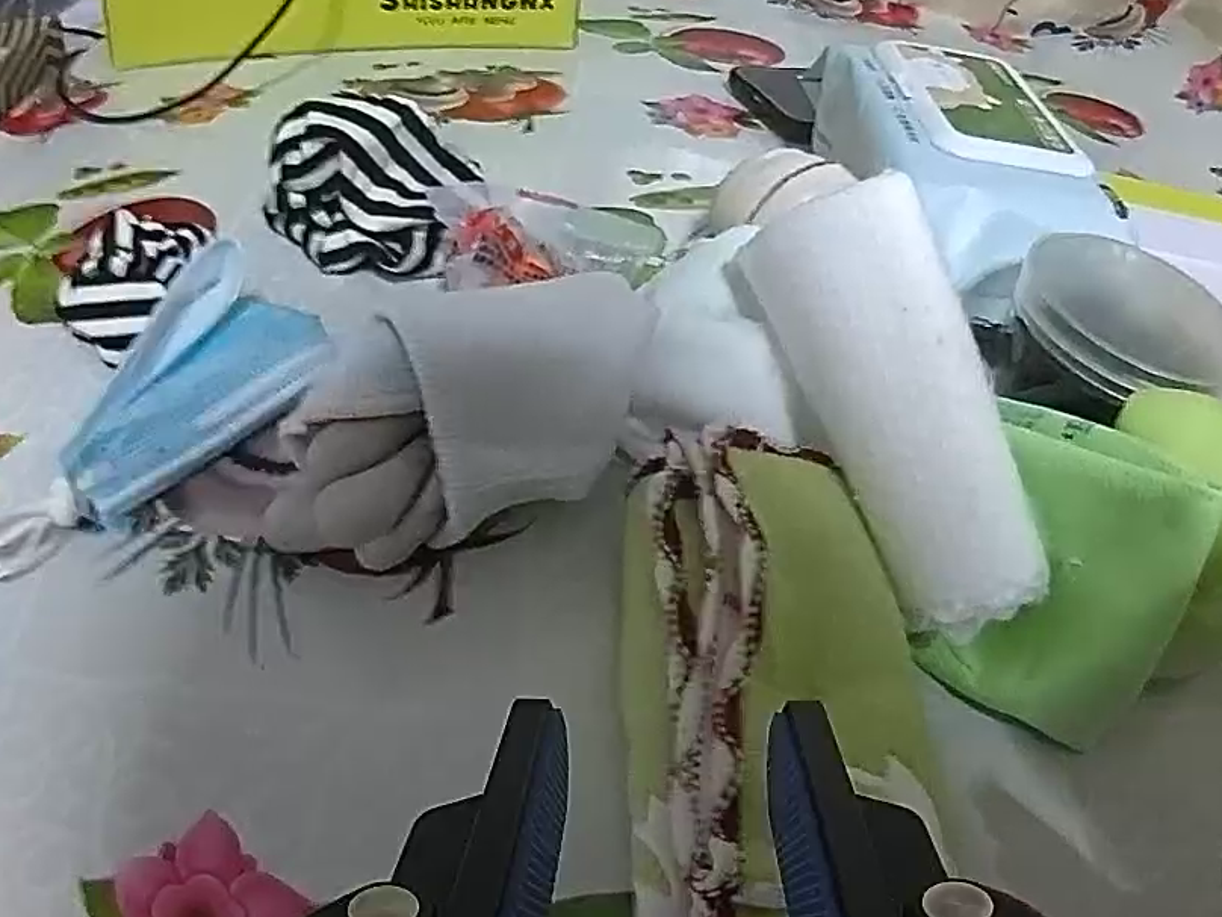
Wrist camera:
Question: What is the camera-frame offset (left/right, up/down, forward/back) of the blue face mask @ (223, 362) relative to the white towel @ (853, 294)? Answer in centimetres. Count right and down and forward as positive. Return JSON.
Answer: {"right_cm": -15.3, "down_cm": 0.9, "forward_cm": 2.7}

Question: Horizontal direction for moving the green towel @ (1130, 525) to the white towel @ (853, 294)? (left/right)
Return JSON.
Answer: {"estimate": "left"}

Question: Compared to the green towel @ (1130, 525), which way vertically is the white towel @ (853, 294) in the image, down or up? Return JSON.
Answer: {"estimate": "up"}

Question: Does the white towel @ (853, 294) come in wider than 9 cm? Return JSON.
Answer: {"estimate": false}

